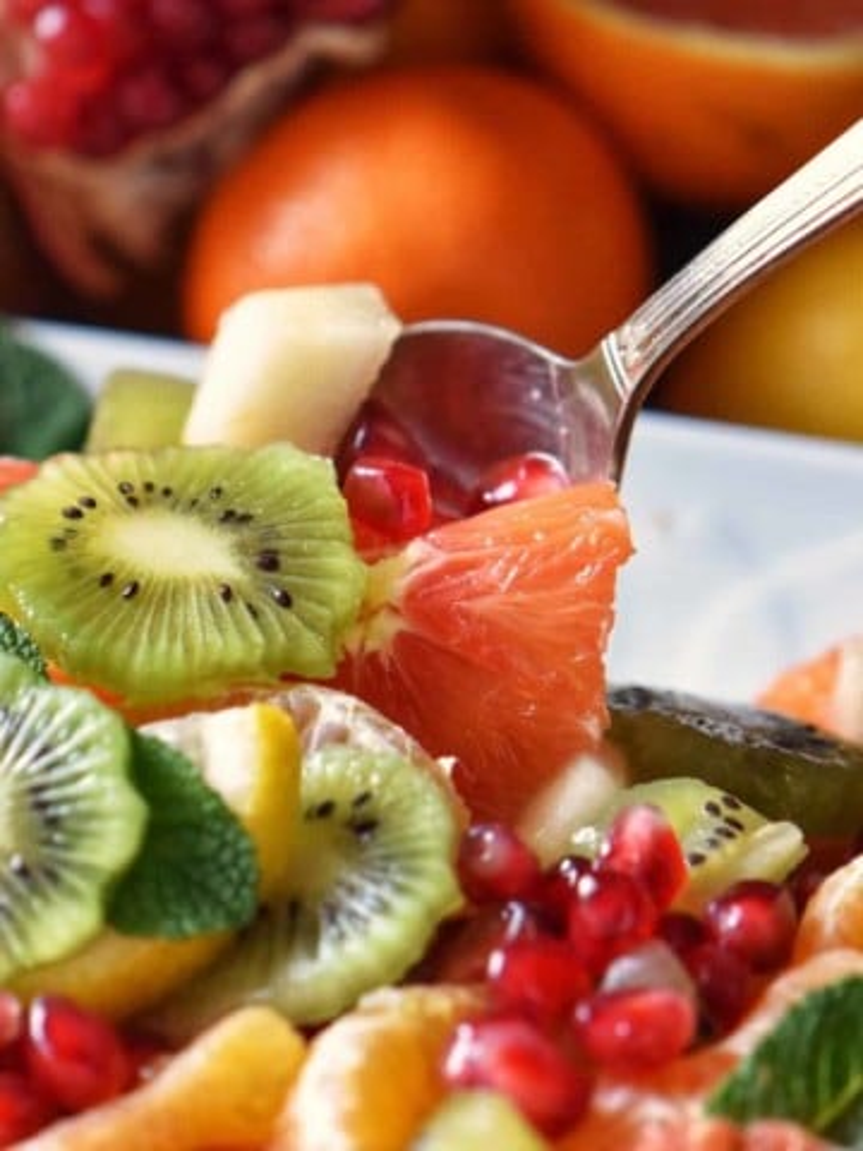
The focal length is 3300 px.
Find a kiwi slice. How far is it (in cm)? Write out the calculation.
Location: (341, 886)
Edge pixels: (183, 1039), (425, 761)
Span in the image = sqrt((425 - 183)^2 + (1039 - 761)^2) = 369 px
Physical span: about 4.0 cm
Distance = focal length * physical span / span in the image = 3300 * 4.0 / 369 = 35.8 cm
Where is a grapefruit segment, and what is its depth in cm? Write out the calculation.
Location: (497, 641)
Edge pixels: (456, 782), (569, 487)
Span in the image = sqrt((569 - 456)^2 + (782 - 487)^2) = 316 px
Physical span: about 3.9 cm
Distance = focal length * physical span / span in the image = 3300 * 3.9 / 316 = 40.7 cm
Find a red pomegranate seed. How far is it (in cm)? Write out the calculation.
Location: (518, 1070)
Edge pixels: (456, 1034), (586, 1106)
Span in the image = sqrt((586 - 456)^2 + (1106 - 1034)^2) = 149 px
Physical span: about 1.5 cm
Distance = focal length * physical span / span in the image = 3300 * 1.5 / 149 = 33.2 cm
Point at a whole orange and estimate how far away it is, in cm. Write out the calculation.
Location: (432, 205)
Edge pixels: (207, 205), (643, 214)
Span in the image = sqrt((643 - 207)^2 + (214 - 205)^2) = 436 px
Physical span: about 7.3 cm
Distance = focal length * physical span / span in the image = 3300 * 7.3 / 436 = 55.3 cm
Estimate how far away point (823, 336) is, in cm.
54.4
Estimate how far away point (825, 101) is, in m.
0.556
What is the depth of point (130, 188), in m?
0.583
